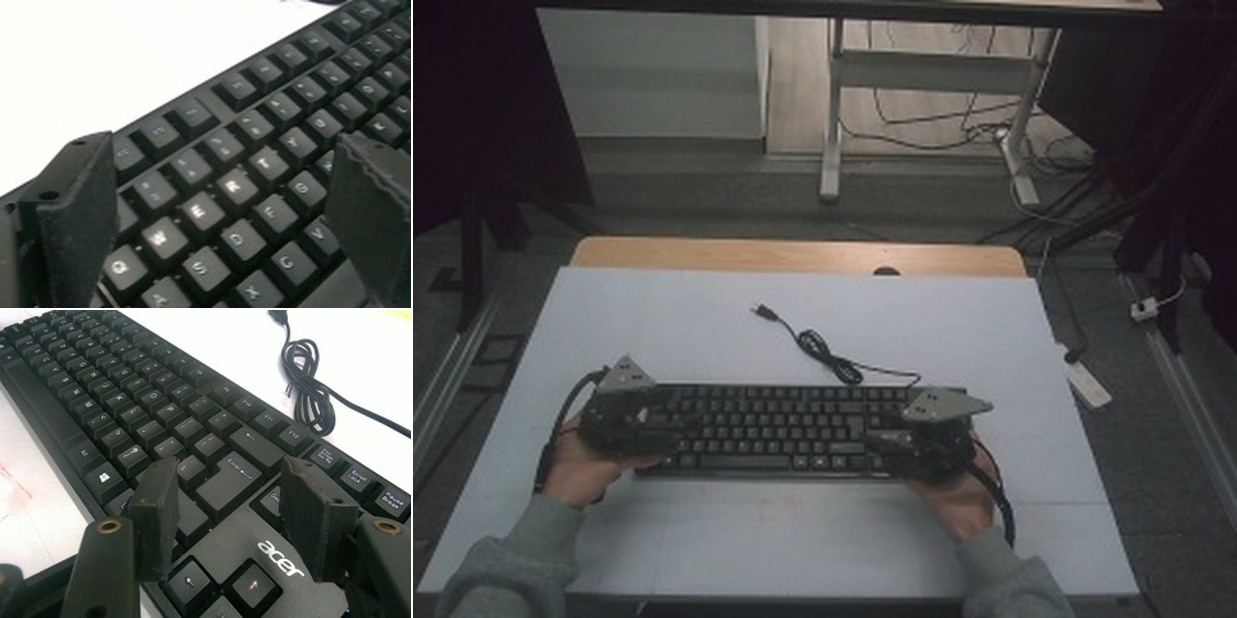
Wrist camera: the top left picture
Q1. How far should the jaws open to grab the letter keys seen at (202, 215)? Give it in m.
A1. That'd be about 0.013m.

